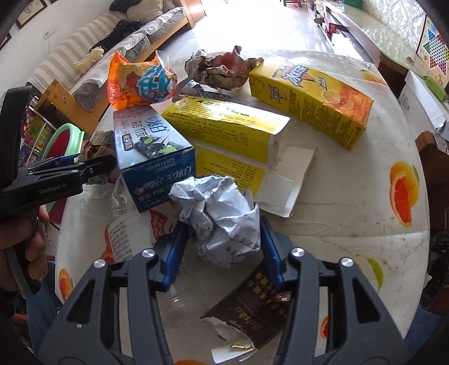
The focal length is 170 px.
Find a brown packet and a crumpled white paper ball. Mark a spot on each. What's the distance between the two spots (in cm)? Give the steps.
Brown packet: at (253, 314), depth ≈ 8.2 cm
Crumpled white paper ball: at (221, 212), depth ≈ 9.1 cm
Gap in the image plane ≈ 7.1 cm
Depth gap = 9.1 - 8.2 = 0.9 cm
Distance = √(gap in the image plane² + depth gap²) = √(7.1² + 0.9²) = 7.2 cm
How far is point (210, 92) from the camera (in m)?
0.175
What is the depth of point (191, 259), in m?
0.135
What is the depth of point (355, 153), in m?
0.135
